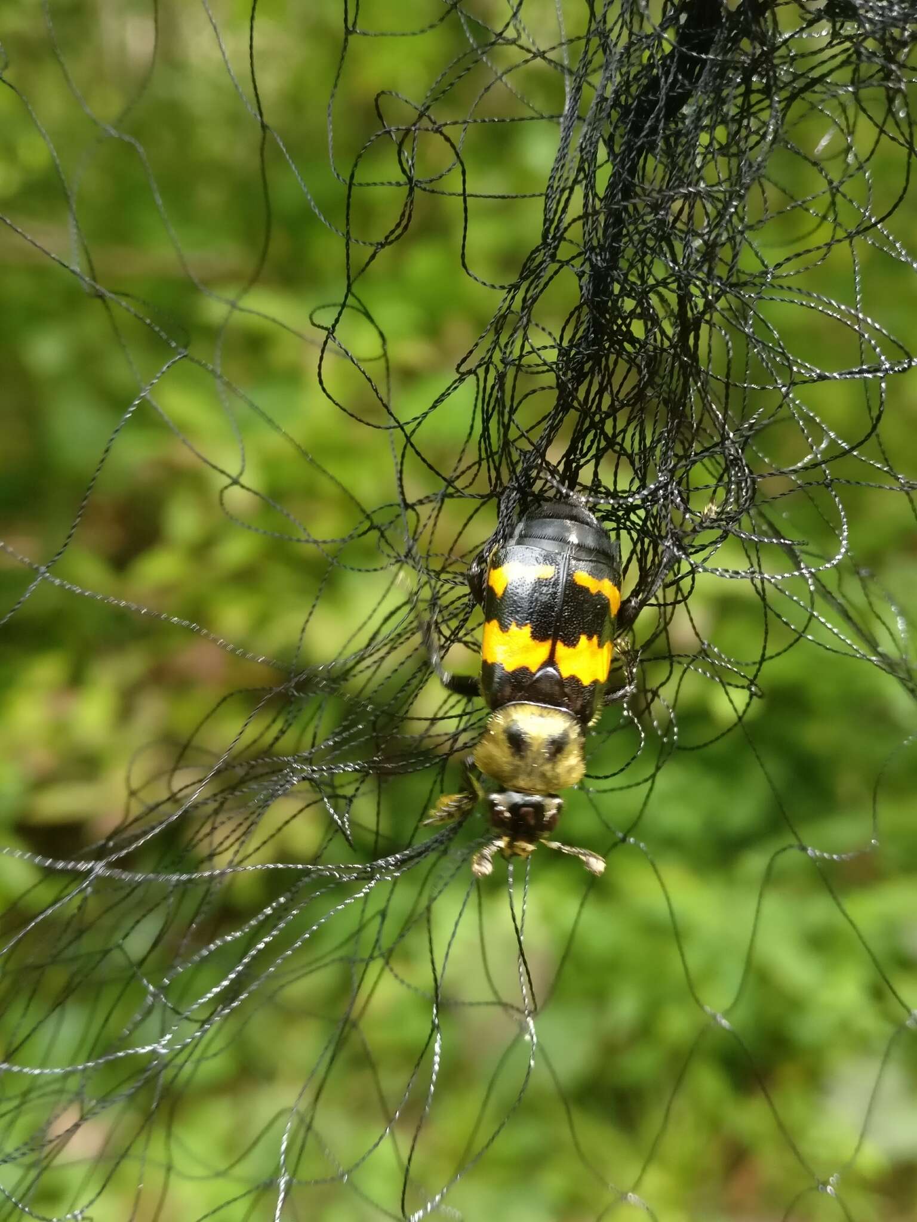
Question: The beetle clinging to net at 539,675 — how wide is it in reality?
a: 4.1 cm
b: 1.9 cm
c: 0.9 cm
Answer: c

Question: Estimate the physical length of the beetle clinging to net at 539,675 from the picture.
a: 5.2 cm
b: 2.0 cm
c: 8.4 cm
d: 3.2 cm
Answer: b

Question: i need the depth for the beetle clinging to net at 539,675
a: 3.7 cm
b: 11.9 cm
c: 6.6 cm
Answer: c

